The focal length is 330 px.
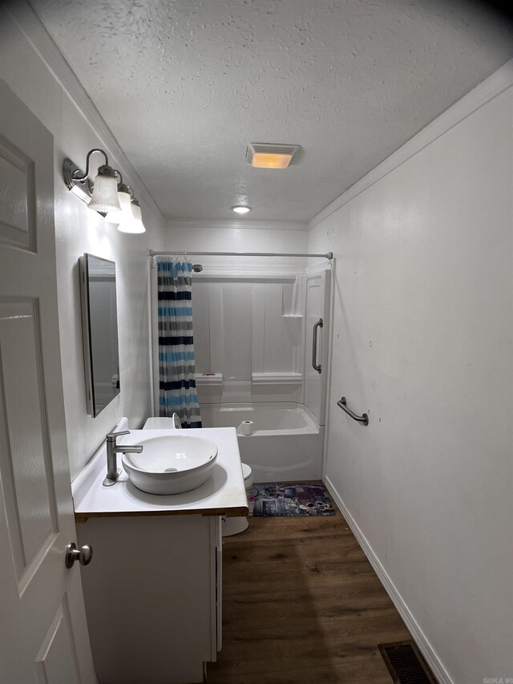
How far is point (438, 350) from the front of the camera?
1.40 meters

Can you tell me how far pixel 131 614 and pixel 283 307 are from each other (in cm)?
278

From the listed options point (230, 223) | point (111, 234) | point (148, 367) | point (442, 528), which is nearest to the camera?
point (442, 528)

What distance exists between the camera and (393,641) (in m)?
1.55

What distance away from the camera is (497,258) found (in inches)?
43.6

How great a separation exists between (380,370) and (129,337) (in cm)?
151

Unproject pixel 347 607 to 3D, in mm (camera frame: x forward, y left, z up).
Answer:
(1729, -472, -1377)

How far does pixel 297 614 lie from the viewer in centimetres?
168

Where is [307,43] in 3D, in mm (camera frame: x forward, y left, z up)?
(993, -152, 889)

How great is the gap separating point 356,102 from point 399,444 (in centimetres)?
155

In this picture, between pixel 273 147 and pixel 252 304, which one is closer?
pixel 273 147

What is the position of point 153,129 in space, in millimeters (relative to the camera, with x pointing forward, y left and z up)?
(1525, 472, 973)

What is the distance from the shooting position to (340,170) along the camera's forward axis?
2.00 metres

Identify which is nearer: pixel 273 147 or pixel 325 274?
pixel 273 147

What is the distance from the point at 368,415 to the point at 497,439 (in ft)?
3.11

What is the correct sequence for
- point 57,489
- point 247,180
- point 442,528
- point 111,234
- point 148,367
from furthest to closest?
point 148,367 > point 247,180 > point 111,234 > point 442,528 > point 57,489

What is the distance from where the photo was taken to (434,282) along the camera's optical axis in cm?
143

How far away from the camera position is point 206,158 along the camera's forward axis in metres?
1.84

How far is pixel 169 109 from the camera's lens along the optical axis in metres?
1.36

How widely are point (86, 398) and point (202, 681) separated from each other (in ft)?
4.17

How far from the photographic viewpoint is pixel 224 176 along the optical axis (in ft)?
6.97

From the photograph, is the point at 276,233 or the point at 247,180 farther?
the point at 276,233

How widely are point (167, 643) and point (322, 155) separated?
93.2 inches
